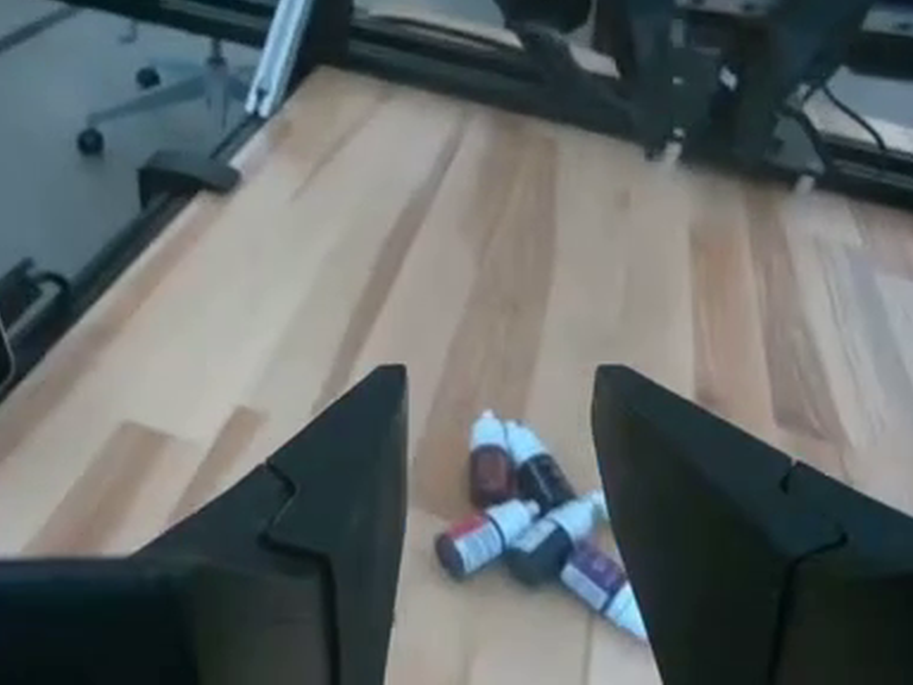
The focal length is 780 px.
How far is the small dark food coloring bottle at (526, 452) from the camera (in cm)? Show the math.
True size: about 4.6 cm
Edge pixels: (511, 421), (555, 508)
Size in pixels = sqrt((555 - 511)^2 + (508 - 421)^2) = 97 px
Depth = focal length * true size / size in pixels = 780 * 4.6 / 97 = 37.0 cm
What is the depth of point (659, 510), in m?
0.083
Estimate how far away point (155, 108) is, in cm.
214.5
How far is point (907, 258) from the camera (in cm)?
56.4
